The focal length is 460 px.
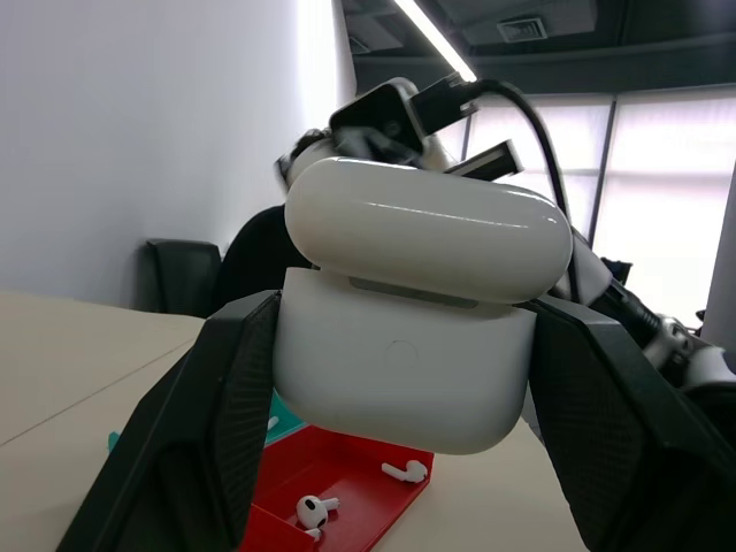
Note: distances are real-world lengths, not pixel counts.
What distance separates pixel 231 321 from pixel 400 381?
32 mm

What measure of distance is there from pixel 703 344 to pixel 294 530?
0.29 metres

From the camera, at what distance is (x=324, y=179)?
3.22 inches

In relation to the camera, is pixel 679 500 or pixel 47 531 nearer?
pixel 679 500

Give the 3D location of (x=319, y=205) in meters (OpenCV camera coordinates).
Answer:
(-0.008, -0.013, 0.081)

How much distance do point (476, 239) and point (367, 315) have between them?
0.03 meters

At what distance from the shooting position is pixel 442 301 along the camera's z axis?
0.09m

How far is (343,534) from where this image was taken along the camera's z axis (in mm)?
266

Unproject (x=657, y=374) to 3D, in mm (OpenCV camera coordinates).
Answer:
(42, 14, 65)

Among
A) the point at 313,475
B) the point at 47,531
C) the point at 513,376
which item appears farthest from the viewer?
the point at 313,475

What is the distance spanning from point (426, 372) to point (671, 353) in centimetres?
29.0

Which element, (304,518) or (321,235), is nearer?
(321,235)

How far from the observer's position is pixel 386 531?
0.28 metres

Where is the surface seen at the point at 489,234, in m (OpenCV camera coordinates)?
(0.021, -0.007, 0.077)

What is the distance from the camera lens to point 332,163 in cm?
8.4

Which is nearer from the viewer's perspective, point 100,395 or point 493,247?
point 493,247

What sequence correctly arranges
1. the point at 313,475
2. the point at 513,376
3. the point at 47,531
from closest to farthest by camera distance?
the point at 513,376 < the point at 47,531 < the point at 313,475

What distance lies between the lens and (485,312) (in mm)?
86

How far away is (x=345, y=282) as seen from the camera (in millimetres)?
89

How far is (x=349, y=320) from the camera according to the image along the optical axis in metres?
0.09

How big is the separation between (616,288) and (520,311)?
0.847 ft

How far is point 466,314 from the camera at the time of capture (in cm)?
8.6

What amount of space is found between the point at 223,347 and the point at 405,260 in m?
0.03
